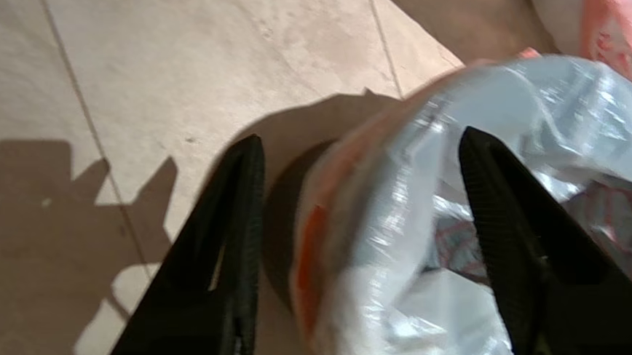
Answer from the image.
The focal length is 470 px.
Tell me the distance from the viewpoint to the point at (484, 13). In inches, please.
About 21.3 inches from the camera.
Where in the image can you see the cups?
The camera can't see the cups from here.
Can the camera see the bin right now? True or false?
True
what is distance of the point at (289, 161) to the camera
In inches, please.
Around 18.4 inches.
